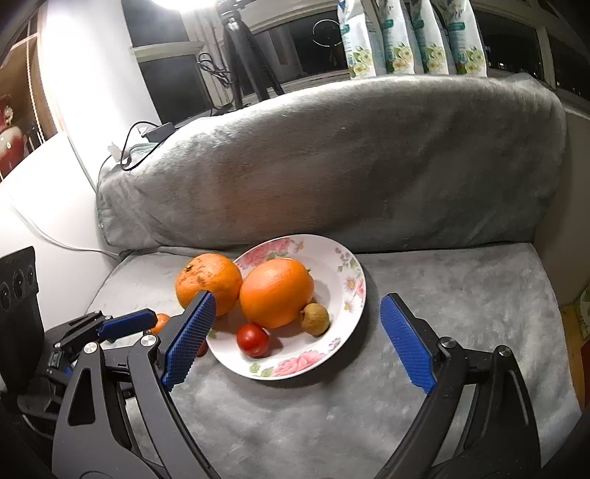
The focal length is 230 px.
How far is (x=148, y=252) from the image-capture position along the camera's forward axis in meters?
0.444

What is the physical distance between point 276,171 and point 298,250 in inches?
4.08

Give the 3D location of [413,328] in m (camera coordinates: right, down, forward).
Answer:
(0.048, 0.039, 0.078)

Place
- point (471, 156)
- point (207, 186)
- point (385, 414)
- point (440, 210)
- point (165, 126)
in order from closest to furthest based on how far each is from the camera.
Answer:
point (385, 414)
point (471, 156)
point (440, 210)
point (207, 186)
point (165, 126)

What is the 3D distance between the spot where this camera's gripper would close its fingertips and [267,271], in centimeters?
8.4

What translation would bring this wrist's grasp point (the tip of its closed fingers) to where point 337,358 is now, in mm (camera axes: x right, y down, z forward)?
(37, 79, 54)

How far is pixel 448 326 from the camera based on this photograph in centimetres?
16.6

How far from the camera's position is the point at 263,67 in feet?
0.892

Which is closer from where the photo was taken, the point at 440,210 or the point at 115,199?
the point at 440,210

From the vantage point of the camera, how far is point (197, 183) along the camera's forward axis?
0.849 ft

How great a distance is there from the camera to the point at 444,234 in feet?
0.723

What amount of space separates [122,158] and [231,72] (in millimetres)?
253

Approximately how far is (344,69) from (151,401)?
3.350 feet

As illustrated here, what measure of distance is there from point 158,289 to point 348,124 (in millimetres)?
383

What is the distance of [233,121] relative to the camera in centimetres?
21.5

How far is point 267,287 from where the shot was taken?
0.197 m

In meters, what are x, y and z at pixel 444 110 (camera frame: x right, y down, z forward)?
(0.129, -0.106, 0.145)

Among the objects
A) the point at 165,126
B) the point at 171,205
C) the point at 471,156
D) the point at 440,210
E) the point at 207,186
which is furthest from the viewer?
the point at 165,126

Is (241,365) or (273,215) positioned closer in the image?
(241,365)

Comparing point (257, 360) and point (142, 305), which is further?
point (142, 305)

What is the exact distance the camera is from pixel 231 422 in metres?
0.151

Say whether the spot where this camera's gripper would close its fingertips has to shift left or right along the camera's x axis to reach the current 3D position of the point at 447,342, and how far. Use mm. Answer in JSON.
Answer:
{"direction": "right", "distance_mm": 58}

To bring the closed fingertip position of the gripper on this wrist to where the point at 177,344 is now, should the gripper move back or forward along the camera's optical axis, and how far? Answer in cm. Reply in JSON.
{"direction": "back", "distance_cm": 5.9}

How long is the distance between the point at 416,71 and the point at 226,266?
0.380 meters

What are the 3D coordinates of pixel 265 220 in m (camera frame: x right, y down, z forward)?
(-0.038, -0.015, 0.276)

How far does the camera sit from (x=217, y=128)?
0.735 feet

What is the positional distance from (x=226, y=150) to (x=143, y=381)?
0.733ft
